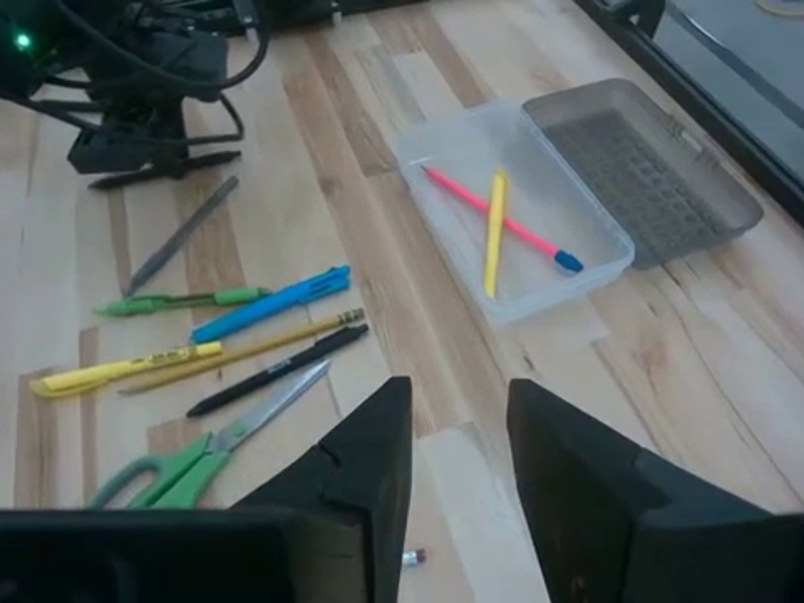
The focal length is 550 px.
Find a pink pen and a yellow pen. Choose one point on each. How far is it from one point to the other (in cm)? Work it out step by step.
Pink pen: at (566, 260), depth ≈ 45.3 cm
Yellow pen: at (61, 386), depth ≈ 39.5 cm
Gap across the image ≈ 39.7 cm
Depth gap = 45.3 − 39.5 = 5.8 cm
Total distance = √(gap across the image² + depth gap²) = √(39.7² + 5.8²) = 40.1 cm
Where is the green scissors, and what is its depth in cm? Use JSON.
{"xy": [183, 469], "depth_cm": 36.3}
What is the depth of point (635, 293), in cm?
45.4
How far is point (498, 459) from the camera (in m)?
0.376
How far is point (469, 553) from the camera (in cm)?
34.3
